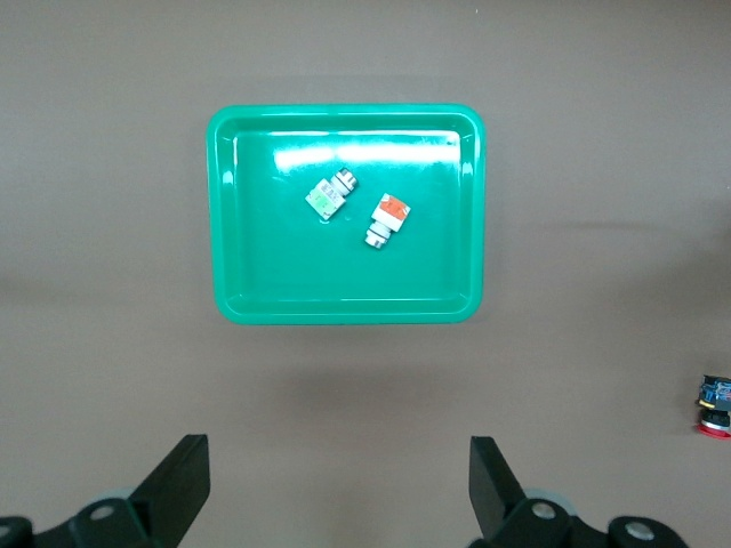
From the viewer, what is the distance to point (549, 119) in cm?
54.9

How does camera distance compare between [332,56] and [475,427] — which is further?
[475,427]

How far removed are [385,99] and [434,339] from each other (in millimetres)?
311

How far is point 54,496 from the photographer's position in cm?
61.2

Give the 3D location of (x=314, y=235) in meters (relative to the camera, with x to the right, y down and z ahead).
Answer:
(-0.069, -0.055, 0.566)

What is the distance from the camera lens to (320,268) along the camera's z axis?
0.572 meters

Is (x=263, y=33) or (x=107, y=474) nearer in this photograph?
(x=263, y=33)

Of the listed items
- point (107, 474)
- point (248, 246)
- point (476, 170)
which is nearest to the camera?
point (476, 170)

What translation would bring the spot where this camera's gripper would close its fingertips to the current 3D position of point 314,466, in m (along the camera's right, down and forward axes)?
(-0.065, 0.196, 0.444)

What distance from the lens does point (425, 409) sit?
0.599 meters

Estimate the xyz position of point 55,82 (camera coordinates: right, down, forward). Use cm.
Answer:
(-38.5, -24.1, 53.8)

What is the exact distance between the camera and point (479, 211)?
1.768 ft

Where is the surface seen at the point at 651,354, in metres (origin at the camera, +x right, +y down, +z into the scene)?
(0.381, 0.102, 0.591)

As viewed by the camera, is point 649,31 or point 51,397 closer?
point 649,31

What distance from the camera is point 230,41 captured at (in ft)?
1.751

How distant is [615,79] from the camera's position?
0.543 metres

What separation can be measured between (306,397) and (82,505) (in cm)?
35.4

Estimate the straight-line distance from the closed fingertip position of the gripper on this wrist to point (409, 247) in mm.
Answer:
422

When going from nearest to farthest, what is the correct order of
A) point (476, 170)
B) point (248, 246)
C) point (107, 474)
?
point (476, 170) < point (248, 246) < point (107, 474)

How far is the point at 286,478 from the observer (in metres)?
0.611

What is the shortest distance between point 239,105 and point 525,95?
13.74 inches

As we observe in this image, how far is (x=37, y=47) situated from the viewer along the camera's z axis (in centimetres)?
53.3

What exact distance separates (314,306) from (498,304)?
0.786ft

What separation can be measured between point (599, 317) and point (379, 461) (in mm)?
354

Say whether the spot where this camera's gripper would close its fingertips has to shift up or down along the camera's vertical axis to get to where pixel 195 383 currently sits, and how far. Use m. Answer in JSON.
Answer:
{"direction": "down", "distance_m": 0.077}

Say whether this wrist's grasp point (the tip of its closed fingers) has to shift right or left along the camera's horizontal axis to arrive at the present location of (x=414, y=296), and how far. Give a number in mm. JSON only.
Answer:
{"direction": "right", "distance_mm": 69}

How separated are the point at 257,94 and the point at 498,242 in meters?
0.355
